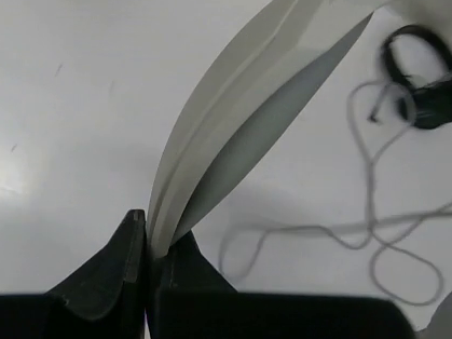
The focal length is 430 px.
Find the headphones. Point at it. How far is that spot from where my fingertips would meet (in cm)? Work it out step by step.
Where the fingertips would meet: at (159, 223), depth ≈ 14.9 cm
Headphones: at (443, 100), depth ≈ 63.5 cm
Forward = object depth − fingertip depth = 63.5 − 14.9 = 48.6 cm
Right of the fingertips ≈ 41.0 cm
Down from the fingertips ≈ -13.0 cm
Distance = √(forward² + right² + down²) = √(48.6² + 41.0² + (-13.0)²) = 64.9 cm
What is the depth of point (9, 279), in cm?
45.1
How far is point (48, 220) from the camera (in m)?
0.470
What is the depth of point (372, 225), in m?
0.646
